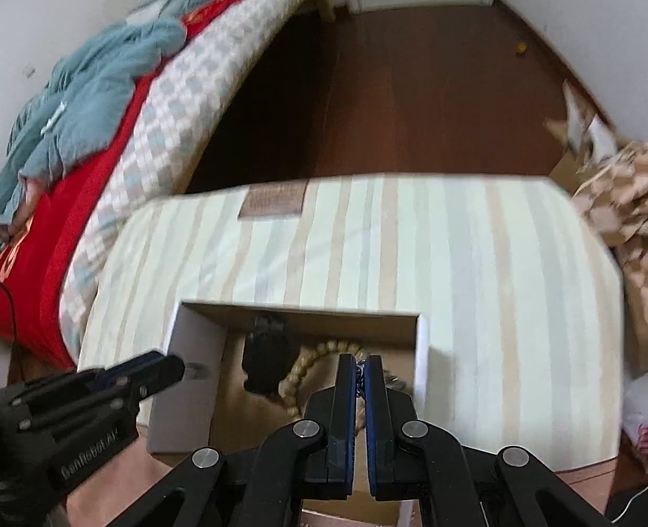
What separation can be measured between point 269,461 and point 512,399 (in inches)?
7.88

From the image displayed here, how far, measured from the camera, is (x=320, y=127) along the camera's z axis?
3.595 ft

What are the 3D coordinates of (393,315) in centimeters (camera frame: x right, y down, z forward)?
(3.8, 2.9, 17.6)

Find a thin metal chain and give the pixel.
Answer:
(358, 374)

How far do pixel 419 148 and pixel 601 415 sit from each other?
2.973 feet

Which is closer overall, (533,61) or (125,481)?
(125,481)

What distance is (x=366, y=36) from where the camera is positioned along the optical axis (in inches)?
55.27

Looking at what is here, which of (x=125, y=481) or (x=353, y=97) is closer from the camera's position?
(x=125, y=481)

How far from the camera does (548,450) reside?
160 mm

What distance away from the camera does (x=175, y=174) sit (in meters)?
0.508

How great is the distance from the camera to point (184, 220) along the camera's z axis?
37.6 centimetres

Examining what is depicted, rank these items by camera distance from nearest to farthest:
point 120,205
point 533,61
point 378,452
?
point 378,452 → point 120,205 → point 533,61

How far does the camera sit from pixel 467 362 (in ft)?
0.694

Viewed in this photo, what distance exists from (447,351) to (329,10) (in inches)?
84.43

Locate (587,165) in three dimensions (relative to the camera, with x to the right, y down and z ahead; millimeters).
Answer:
(547, -222, 496)

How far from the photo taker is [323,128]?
1.089m

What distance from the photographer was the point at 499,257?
0.236 metres

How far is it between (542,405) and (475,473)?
0.179 meters
